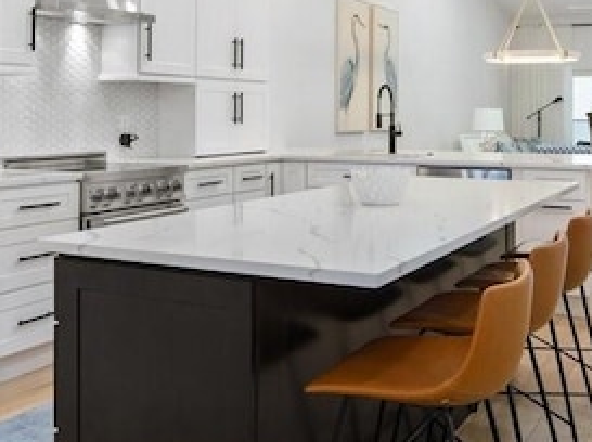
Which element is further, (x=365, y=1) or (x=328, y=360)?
(x=365, y=1)

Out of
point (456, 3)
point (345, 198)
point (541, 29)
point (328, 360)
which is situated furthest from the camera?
point (541, 29)

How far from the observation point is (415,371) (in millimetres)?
1960

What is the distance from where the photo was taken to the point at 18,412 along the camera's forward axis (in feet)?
11.8

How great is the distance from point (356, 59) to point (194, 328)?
662 cm

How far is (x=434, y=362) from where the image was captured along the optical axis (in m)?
2.02

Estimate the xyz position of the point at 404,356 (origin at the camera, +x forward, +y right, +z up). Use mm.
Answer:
(2075, 265, -328)

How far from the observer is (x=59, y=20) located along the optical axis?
495 cm

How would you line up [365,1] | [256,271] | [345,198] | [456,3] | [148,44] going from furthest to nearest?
[456,3], [365,1], [148,44], [345,198], [256,271]

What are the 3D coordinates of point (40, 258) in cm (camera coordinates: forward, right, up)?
(417, -121, -18)

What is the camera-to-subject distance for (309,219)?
2.54m

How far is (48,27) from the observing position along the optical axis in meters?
4.91

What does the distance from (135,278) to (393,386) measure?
648 mm

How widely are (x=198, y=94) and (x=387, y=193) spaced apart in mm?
2965

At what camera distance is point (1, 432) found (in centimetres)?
333

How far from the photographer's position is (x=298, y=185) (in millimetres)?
6130

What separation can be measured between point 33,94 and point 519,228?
3013mm

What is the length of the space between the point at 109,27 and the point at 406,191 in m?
2.60

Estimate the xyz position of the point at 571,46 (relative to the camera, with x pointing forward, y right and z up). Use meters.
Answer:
(14.45, 4.72, 2.98)

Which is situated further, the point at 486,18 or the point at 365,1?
the point at 486,18

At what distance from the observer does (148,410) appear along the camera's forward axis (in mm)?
2042

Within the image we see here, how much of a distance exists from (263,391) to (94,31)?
380 cm

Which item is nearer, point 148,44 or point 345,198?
point 345,198
